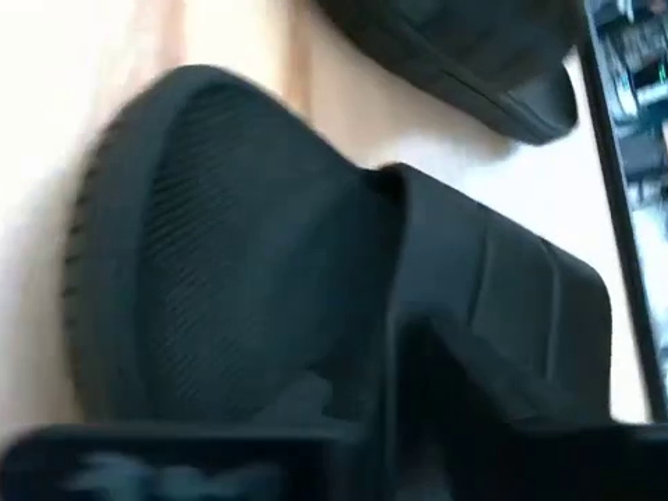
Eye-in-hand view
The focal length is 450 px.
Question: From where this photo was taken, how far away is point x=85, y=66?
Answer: Roughly 10.2 centimetres.

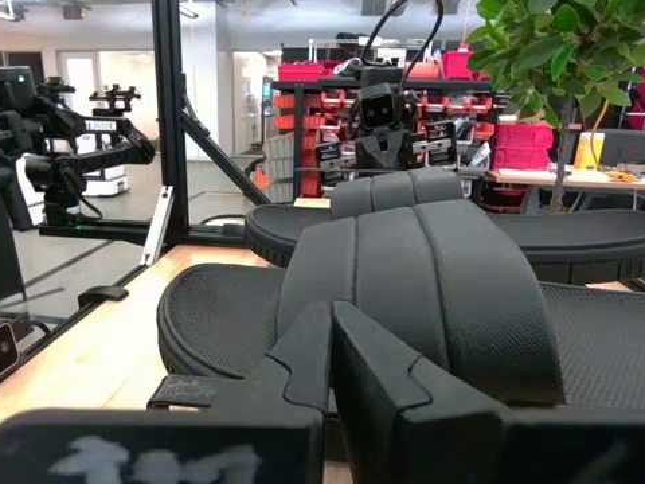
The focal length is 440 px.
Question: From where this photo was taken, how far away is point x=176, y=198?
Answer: Roughly 73.0 centimetres.

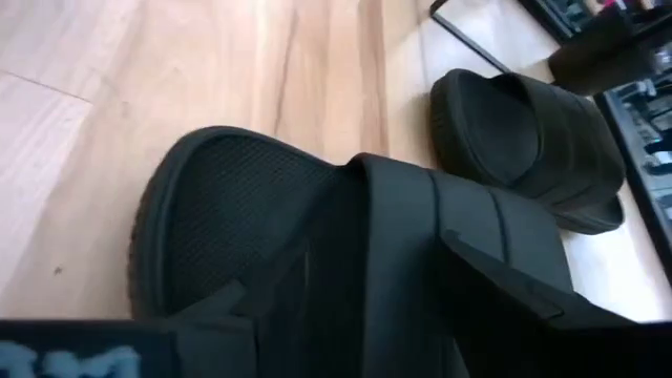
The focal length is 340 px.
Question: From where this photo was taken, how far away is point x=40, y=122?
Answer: Roughly 10.0 centimetres.

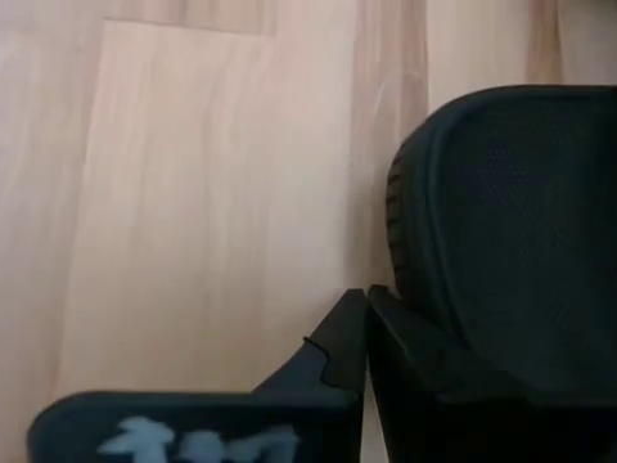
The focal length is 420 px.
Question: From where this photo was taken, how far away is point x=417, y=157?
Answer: Roughly 10.0 centimetres.

